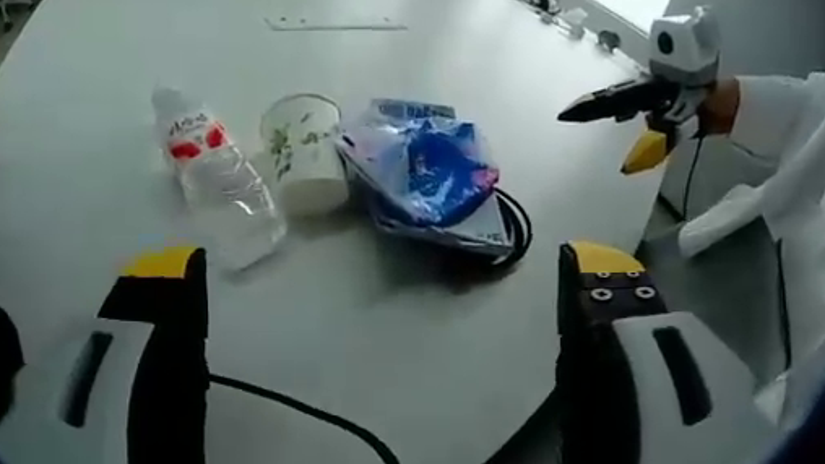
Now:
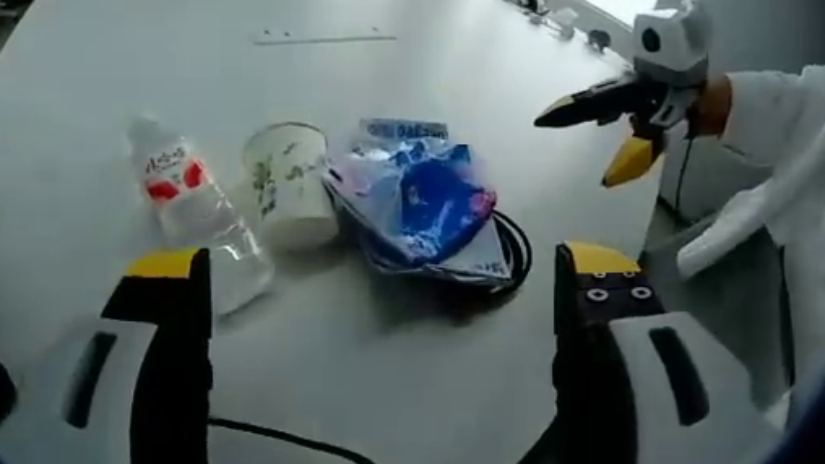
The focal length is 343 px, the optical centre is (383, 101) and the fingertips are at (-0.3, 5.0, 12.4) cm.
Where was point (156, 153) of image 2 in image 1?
[180, 117]
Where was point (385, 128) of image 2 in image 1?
[395, 109]
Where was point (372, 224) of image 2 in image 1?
[381, 187]
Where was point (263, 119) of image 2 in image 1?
[281, 92]
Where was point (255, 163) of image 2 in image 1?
[273, 130]
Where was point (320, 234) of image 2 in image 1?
[332, 198]
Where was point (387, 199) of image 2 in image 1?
[395, 162]
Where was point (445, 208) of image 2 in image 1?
[450, 179]
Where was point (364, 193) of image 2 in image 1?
[374, 159]
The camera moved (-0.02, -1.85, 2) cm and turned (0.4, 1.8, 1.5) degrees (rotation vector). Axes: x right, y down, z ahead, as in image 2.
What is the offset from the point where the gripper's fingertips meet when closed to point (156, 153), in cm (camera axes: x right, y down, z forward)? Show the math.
Match in image 1: (180, 117)
Lens distortion: too large to triangulate
Estimated depth: about 20.2 cm
Right of the camera: about -16.0 cm
Down from the camera: about 3.7 cm
From the fingertips = (right, down, depth) - fingertips = (-16.0, 3.7, 20.2) - (-0.3, 5.0, 12.4) = (-15.7, -1.3, 7.8) cm
Between the fingers? no
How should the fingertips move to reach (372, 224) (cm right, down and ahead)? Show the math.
Match in image 1: (381, 187)
Lens distortion: too large to triangulate
Estimated depth: about 20.5 cm
Right of the camera: about -0.7 cm
Down from the camera: about 7.7 cm
From the fingertips = (right, down, depth) - fingertips = (-0.7, 7.7, 20.5) - (-0.3, 5.0, 12.4) = (-0.4, 2.7, 8.1) cm
Between the fingers? no
